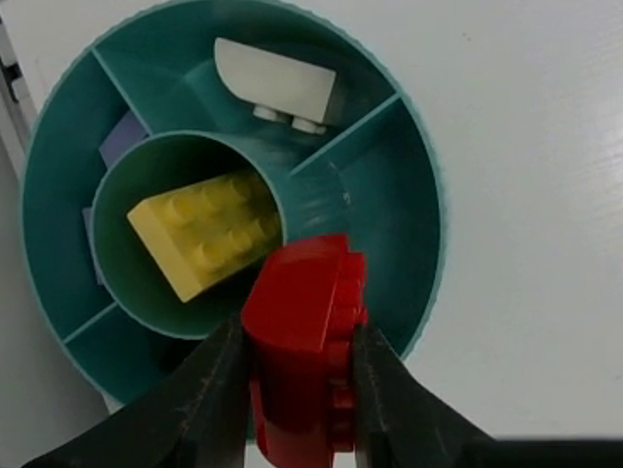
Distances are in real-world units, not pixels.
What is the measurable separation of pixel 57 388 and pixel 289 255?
0.986ft

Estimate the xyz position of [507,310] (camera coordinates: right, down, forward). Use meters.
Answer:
(0.087, 0.034, 0.292)

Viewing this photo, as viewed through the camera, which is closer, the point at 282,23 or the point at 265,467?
the point at 282,23

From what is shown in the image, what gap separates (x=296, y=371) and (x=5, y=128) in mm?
334

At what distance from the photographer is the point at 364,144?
9.11 inches

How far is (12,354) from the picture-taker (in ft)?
1.258

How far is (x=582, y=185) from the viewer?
279 mm

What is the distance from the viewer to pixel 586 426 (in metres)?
0.288

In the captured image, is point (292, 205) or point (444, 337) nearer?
point (292, 205)

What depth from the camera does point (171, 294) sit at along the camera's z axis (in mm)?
218

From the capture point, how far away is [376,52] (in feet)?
0.972

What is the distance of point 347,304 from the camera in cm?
14.4

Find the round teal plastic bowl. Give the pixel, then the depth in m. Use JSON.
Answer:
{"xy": [374, 197], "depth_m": 0.253}

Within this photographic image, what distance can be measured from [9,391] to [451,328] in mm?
246

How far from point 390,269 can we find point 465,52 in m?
0.104

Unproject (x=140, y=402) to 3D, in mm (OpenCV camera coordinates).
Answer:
(-25, 25, 98)

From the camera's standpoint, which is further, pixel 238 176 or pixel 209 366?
pixel 238 176

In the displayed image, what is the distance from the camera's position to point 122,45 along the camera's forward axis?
0.233 meters
